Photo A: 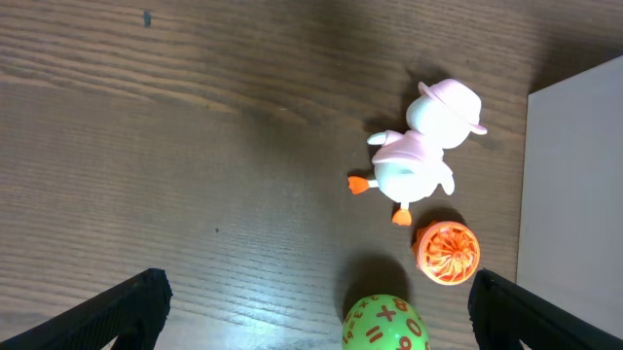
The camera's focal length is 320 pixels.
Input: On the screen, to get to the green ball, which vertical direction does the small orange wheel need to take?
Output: Down
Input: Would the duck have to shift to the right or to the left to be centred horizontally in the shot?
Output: Left
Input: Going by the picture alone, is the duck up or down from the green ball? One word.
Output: Up
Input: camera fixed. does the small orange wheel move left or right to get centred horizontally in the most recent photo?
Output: Left
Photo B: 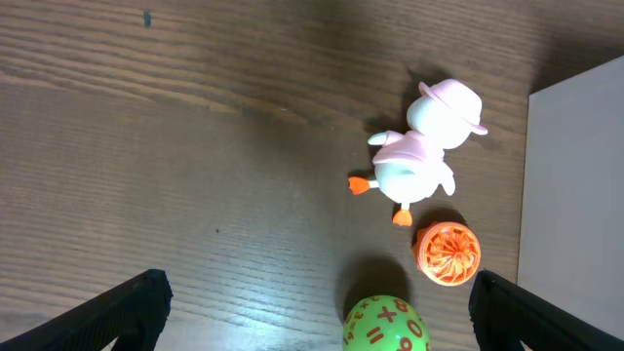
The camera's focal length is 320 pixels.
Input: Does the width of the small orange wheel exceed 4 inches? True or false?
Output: False
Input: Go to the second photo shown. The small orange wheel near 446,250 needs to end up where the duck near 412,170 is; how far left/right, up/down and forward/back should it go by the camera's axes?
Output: Left: 1.4 inches, then up: 2.5 inches, then back: 0.9 inches
